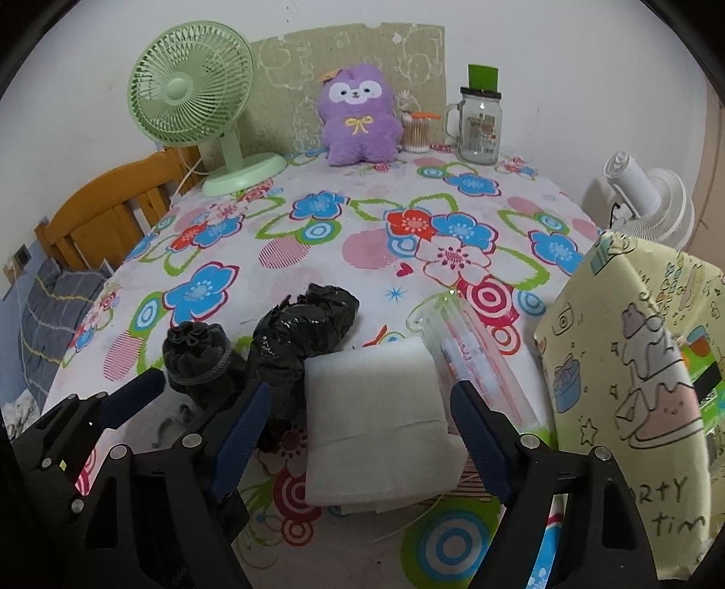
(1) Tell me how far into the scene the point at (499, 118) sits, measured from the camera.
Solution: 34.4 cm
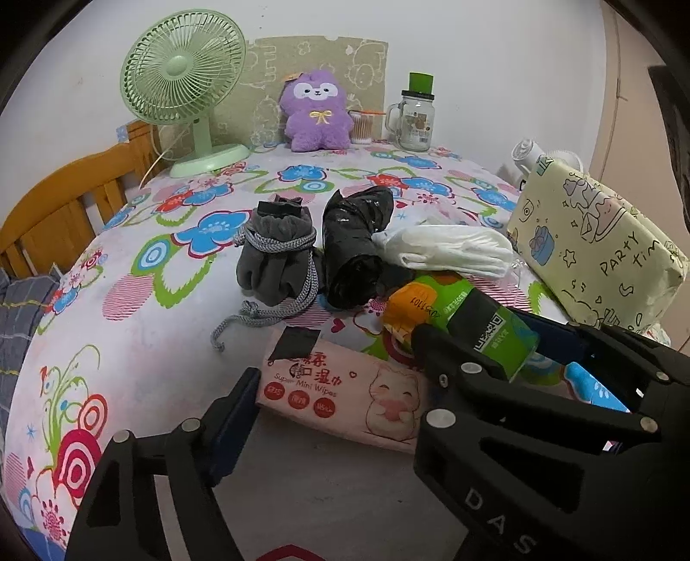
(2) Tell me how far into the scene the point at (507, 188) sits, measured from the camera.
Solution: 38.4 cm
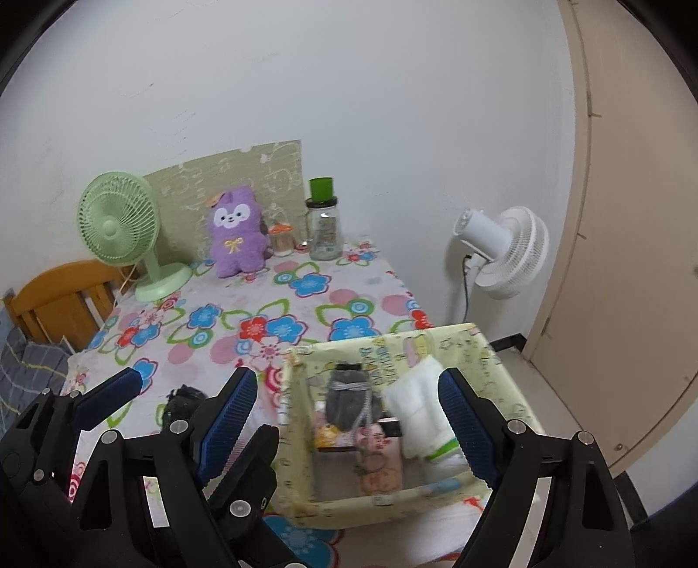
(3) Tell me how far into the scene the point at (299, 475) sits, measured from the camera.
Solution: 16.2 cm
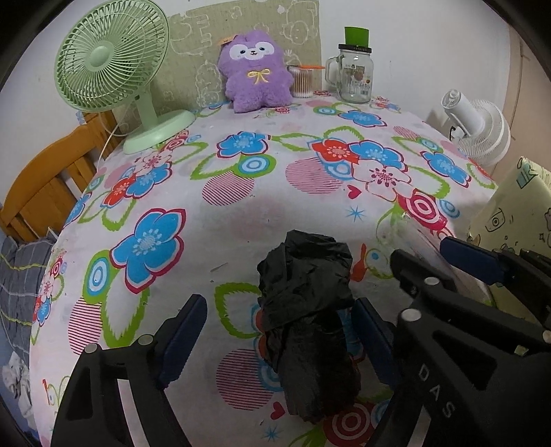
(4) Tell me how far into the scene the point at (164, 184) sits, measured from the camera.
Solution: 22.3 cm
